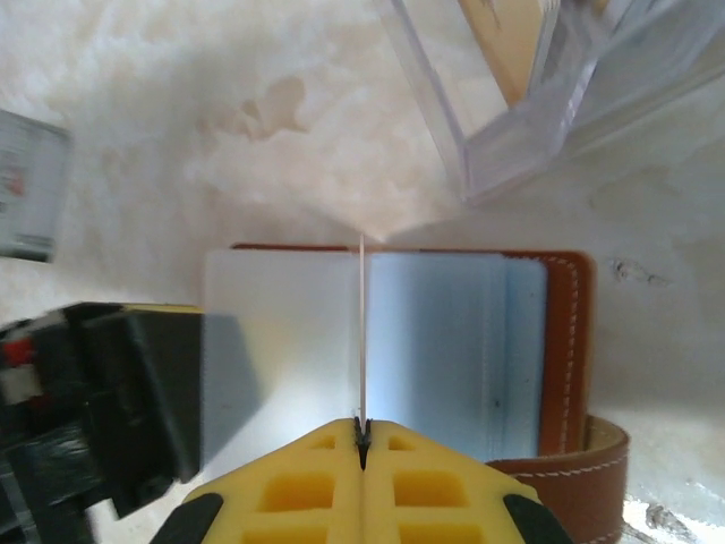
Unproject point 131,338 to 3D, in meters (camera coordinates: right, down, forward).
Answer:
(-0.073, 0.019, 0.139)

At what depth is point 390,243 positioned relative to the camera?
175 millimetres

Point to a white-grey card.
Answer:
(30,188)

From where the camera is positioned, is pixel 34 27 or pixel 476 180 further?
pixel 34 27

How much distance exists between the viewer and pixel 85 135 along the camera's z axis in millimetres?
304

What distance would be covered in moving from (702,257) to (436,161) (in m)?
0.087

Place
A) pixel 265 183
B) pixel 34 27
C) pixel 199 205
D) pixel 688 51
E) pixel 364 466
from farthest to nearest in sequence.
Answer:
1. pixel 34 27
2. pixel 199 205
3. pixel 265 183
4. pixel 688 51
5. pixel 364 466

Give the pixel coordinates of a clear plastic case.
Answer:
(532, 125)

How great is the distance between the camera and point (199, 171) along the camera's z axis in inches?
9.32

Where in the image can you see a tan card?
(508, 40)

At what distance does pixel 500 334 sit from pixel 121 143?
0.262 meters

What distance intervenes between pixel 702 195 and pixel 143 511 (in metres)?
0.323

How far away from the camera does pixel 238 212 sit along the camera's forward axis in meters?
0.222

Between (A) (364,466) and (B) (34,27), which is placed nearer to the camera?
(A) (364,466)

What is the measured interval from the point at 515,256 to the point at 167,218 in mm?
196

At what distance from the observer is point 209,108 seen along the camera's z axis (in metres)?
0.232

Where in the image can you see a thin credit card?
[361, 330]

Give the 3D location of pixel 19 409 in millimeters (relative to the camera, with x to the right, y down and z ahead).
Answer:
(-89, 34, 114)

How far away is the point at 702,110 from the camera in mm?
120

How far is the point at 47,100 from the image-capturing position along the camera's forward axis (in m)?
0.335

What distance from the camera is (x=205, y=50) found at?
23.3cm
